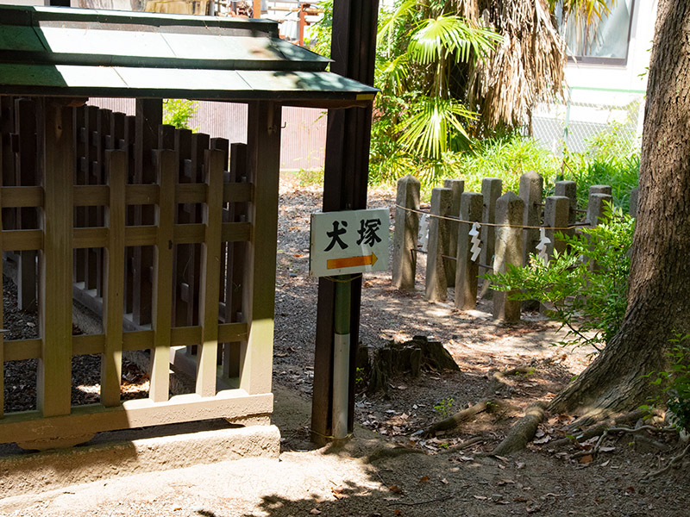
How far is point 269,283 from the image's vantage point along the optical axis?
4195 millimetres

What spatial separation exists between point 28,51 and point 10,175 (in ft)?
10.2

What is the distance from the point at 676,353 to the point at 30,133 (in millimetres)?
4510

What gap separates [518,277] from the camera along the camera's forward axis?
586cm

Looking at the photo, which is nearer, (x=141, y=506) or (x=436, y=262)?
(x=141, y=506)

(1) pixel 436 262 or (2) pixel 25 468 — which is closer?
(2) pixel 25 468

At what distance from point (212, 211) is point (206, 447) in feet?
3.94

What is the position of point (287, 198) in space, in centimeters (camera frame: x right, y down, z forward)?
(-94, -99, 1344)

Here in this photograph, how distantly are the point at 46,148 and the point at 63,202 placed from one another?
0.81 ft

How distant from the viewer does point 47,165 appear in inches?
142

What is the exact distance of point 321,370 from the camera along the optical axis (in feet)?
15.1

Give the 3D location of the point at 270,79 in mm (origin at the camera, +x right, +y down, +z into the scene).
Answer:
(-350, -840, 3838)

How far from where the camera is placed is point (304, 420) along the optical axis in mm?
5152

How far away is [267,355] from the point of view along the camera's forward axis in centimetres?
424

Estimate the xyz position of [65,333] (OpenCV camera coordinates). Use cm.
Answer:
(-129, 34, 378)

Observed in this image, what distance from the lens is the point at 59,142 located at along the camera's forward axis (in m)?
3.62

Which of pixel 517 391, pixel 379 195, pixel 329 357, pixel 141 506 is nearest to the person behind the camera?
pixel 141 506

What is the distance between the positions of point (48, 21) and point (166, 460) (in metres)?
2.16

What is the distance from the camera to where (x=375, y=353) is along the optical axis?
19.8 ft

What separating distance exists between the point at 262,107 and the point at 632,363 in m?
2.55

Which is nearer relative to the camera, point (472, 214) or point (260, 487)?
point (260, 487)

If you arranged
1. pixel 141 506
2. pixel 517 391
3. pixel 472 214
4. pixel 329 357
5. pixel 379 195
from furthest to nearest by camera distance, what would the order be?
pixel 379 195 > pixel 472 214 > pixel 517 391 > pixel 329 357 > pixel 141 506

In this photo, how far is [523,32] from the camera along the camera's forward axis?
12.7 m
